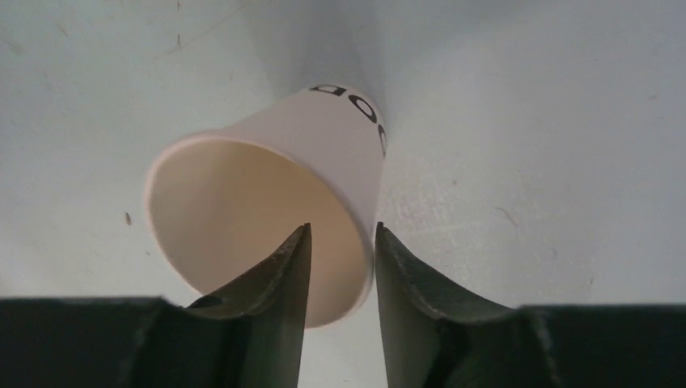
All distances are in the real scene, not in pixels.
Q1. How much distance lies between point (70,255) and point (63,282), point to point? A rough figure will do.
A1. Roughly 6 centimeters.

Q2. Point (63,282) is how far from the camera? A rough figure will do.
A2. I'd say 41 centimeters.

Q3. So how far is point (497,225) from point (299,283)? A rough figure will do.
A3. I'd say 15 centimeters.

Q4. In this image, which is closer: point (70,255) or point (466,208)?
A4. Point (466,208), by the look of it.

